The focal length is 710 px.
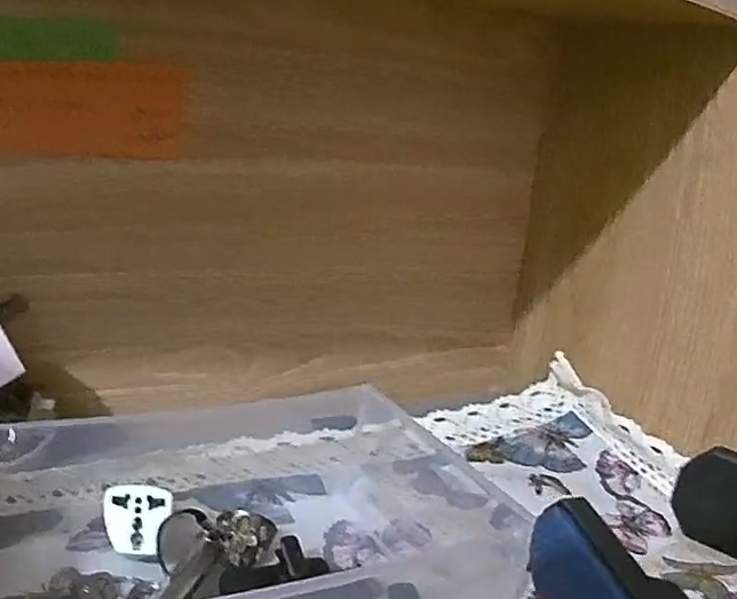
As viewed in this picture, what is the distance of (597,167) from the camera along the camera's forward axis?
54.7 cm

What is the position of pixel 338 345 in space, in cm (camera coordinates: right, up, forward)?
(-2.4, -3.6, 56.3)

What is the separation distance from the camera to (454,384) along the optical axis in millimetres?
640

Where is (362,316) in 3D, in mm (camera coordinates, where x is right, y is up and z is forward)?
(-5, -14, 567)

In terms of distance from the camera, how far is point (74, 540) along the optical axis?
357 mm

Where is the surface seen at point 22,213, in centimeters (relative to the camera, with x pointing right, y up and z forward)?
(-22.0, 5.6, 41.0)

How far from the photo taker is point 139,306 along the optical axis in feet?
1.54

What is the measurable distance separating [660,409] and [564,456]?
0.279ft

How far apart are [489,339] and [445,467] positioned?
288mm

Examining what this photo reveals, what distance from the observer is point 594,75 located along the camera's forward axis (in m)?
0.54

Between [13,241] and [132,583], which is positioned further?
[13,241]

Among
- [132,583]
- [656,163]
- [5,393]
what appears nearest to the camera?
[132,583]

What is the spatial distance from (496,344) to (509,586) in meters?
0.34

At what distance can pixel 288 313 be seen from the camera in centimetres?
53.3

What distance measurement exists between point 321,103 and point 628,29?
0.829 ft

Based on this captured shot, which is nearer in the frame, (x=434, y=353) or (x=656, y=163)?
(x=656, y=163)

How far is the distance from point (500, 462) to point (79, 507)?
1.001 feet

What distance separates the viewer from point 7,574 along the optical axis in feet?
1.03

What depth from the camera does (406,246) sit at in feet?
1.86

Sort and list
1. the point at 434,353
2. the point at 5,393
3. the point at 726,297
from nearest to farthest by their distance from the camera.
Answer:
the point at 5,393 → the point at 726,297 → the point at 434,353

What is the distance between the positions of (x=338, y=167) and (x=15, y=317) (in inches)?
10.04

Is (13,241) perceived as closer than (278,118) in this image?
Yes

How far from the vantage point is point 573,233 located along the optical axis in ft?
1.89
